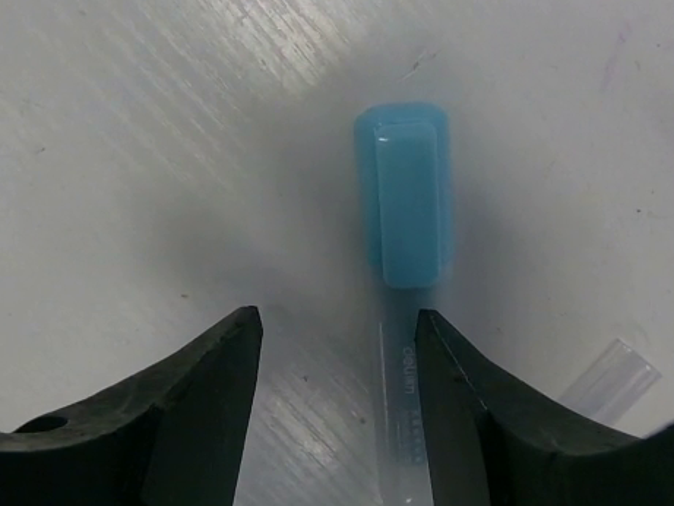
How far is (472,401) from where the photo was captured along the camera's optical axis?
85mm

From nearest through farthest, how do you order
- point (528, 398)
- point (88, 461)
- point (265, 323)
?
point (88, 461) → point (528, 398) → point (265, 323)

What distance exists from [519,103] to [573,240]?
1.63 inches

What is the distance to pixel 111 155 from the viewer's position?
15.2 centimetres

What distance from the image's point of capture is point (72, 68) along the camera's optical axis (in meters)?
0.15

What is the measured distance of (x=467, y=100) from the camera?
14.8 centimetres

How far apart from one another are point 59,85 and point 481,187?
113mm

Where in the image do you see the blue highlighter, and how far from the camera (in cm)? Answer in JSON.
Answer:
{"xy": [404, 218], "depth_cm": 14.7}

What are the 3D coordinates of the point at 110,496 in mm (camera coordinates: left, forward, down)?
(25, 64, 27)

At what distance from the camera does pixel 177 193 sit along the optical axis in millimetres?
154

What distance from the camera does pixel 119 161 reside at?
0.15 metres

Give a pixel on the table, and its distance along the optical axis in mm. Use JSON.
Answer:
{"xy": [53, 92], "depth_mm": 148}

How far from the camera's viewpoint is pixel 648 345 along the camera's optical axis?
0.544ft

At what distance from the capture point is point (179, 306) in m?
0.16

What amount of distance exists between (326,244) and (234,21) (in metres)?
0.06

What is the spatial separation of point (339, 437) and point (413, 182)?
81mm

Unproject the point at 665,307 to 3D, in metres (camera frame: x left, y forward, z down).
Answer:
(-0.096, 0.163, 0.016)

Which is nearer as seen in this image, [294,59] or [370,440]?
[294,59]

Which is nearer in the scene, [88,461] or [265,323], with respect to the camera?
[88,461]
